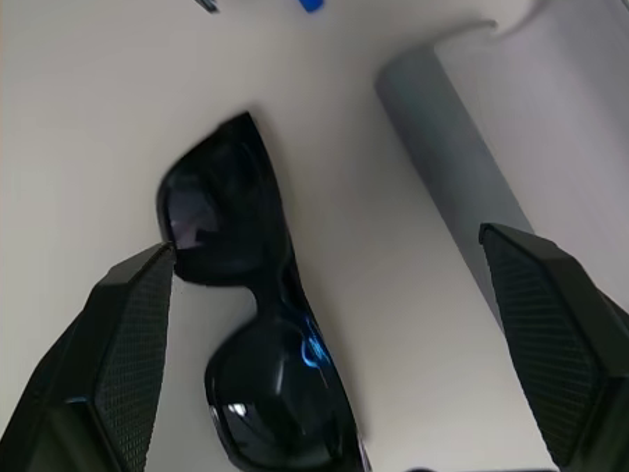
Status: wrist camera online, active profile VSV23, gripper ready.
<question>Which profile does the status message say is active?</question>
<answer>Profile VSV23</answer>
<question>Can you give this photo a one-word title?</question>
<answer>Eyewear</answer>
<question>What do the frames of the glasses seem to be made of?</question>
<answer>Shiny black plastic</answer>
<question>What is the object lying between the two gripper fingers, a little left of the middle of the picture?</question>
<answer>It is a pair of dark sunglasses.</answer>
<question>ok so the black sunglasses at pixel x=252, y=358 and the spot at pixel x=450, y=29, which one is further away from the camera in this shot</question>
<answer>Depth comparison of the black sunglasses at pixel x=252, y=358 and the spot at pixel x=450, y=29: the farther is the spot at pixel x=450, y=29.</answer>
